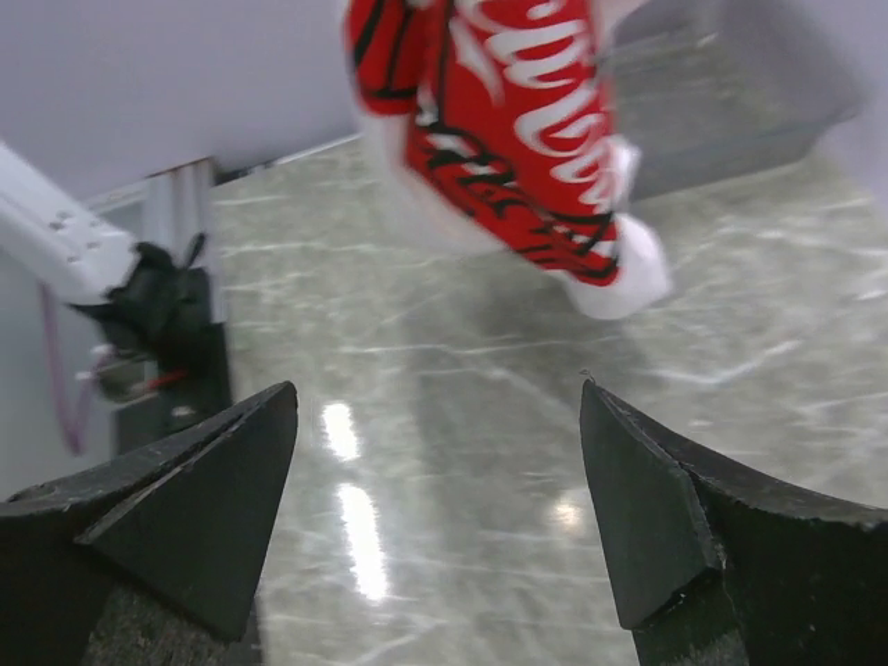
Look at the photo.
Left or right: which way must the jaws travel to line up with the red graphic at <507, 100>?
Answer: The answer is right.
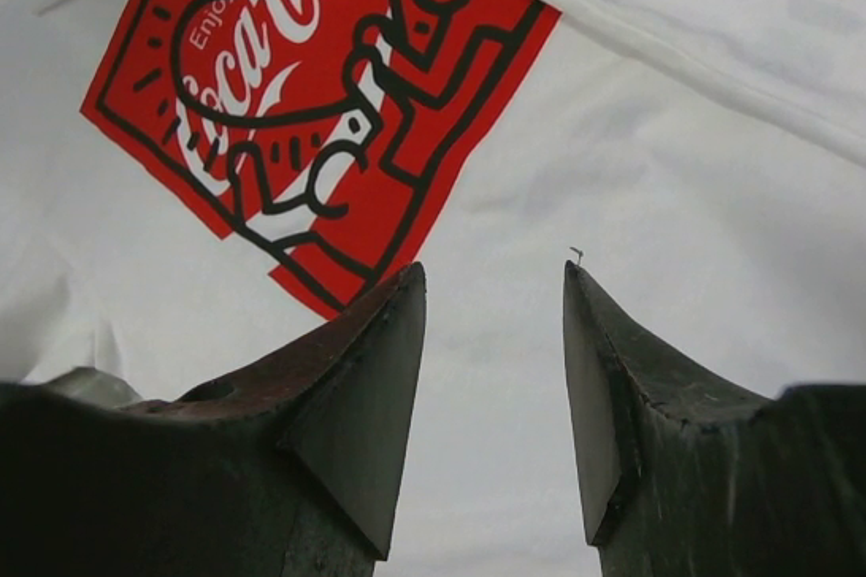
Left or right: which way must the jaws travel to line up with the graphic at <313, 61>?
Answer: The answer is left.
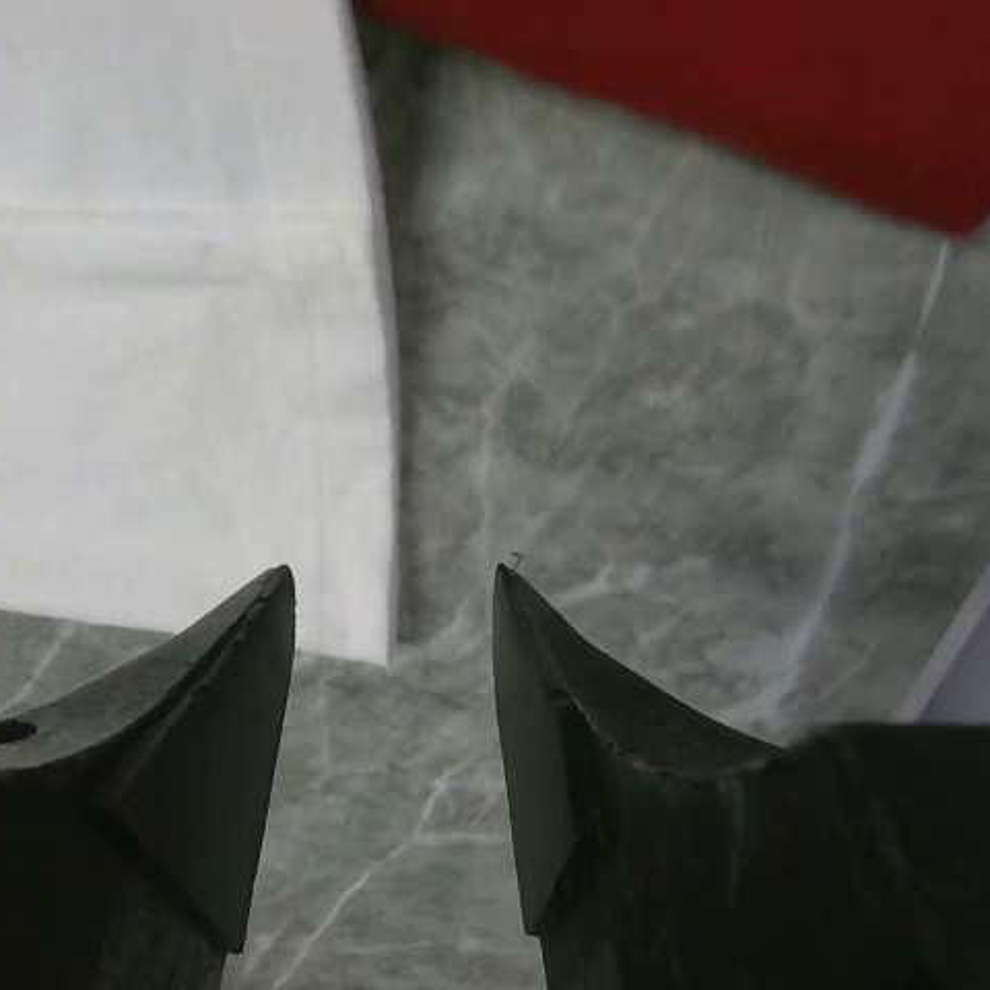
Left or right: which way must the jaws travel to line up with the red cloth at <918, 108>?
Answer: The answer is right.
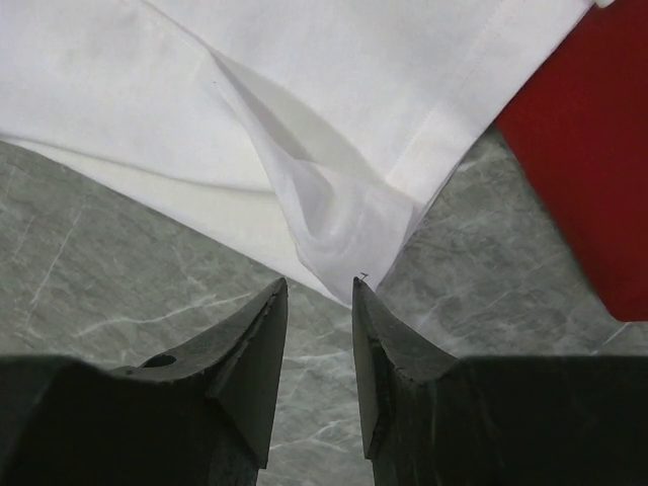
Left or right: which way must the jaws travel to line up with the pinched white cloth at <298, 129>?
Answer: The answer is left.
